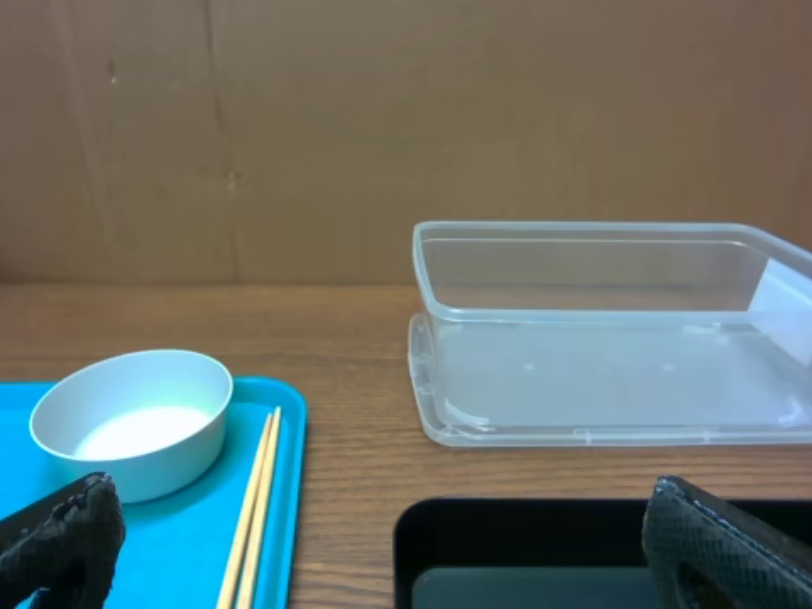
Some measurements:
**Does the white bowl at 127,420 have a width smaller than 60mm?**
no

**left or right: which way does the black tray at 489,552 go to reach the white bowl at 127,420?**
left

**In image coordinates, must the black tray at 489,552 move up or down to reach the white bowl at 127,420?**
up

